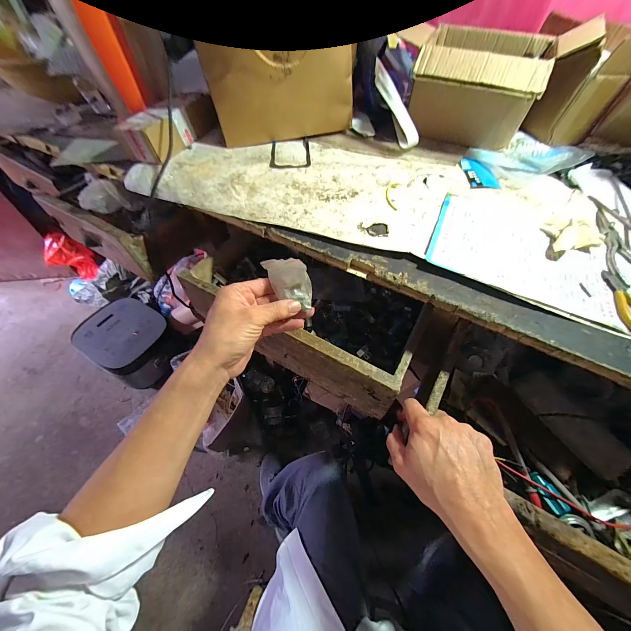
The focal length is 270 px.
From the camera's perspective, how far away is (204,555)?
0.800 m

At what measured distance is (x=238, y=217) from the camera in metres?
0.431

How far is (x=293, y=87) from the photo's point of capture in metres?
0.495

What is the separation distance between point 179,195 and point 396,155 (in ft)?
1.402

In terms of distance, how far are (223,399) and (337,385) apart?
671 mm

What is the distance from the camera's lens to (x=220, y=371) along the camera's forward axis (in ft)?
0.952

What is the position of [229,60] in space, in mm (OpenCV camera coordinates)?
(-143, -422, 448)

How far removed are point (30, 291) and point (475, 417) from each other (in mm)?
1920

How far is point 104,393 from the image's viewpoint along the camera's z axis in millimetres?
1085

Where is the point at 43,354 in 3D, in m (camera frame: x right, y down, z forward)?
(-1.169, 0.167, 1.167)

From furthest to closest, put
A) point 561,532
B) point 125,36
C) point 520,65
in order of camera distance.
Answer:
point 125,36, point 520,65, point 561,532

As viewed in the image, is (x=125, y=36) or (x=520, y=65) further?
(x=125, y=36)

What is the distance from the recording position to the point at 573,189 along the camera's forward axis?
1.514 feet

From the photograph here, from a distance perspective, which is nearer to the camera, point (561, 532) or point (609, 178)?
point (561, 532)

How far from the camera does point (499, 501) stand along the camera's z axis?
0.263 metres

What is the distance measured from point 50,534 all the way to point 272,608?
0.359 meters

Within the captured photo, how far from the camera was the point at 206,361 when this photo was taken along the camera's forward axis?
0.274 metres

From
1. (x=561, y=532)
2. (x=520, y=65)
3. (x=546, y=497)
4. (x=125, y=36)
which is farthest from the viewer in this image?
(x=125, y=36)

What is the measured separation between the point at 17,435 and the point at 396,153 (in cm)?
151.7

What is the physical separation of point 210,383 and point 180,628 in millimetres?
881

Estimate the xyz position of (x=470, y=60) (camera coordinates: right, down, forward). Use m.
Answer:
(0.252, -0.417, 0.443)

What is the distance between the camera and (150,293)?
1164 millimetres
